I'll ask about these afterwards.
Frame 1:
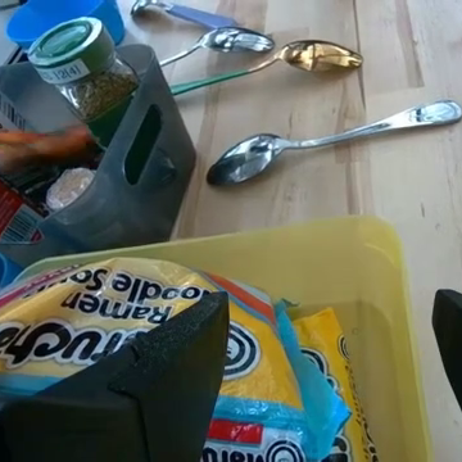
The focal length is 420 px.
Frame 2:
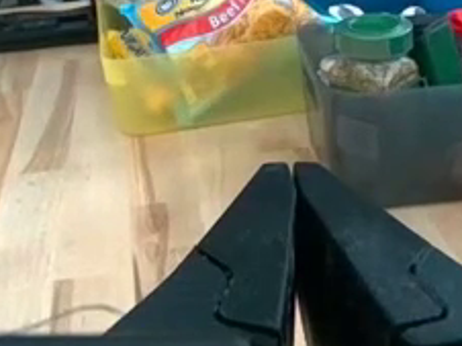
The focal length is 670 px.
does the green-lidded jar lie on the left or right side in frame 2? right
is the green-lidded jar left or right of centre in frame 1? left
